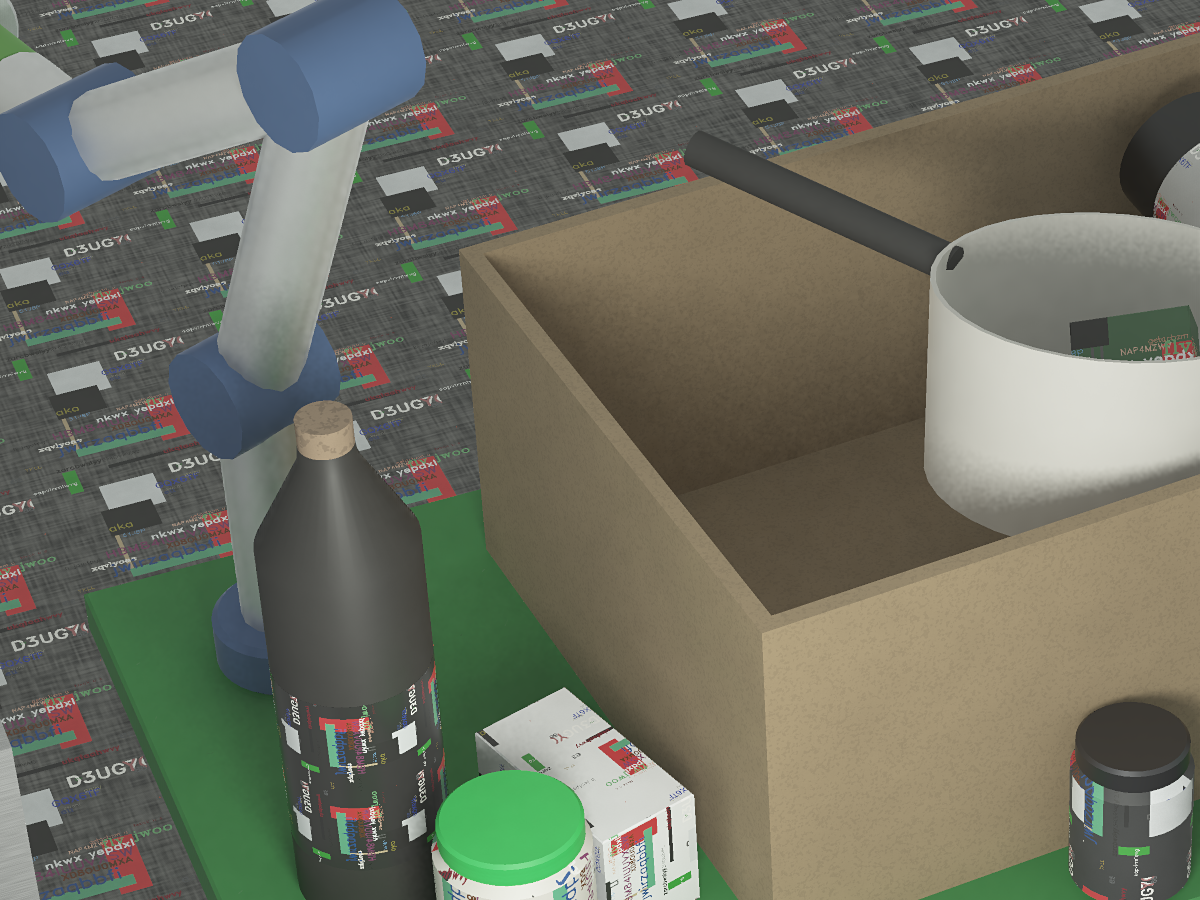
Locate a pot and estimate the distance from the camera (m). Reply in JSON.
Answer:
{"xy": [1009, 397], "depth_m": 2.179}

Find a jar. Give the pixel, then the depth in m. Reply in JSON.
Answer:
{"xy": [513, 841], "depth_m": 2.116}

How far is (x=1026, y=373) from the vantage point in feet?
7.106

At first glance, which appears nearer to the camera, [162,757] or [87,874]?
[162,757]

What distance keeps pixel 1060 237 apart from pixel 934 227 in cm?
18.0

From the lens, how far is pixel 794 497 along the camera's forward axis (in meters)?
2.516

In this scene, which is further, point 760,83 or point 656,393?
point 760,83

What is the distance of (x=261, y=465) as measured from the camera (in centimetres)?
231.2

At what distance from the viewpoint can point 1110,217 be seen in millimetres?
2321

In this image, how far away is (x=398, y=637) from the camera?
2127mm

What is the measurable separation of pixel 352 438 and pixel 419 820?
239mm

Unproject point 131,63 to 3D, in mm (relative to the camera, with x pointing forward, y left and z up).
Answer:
(4819, 553, 456)

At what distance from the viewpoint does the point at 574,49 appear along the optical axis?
4.787 metres

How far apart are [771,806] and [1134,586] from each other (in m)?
0.226

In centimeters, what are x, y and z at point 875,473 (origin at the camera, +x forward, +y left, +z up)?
(253.1, -17.1, -1.5)

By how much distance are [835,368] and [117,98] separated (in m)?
0.539

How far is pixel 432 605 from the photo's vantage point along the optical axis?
245.5 cm

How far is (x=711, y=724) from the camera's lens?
86.06 inches
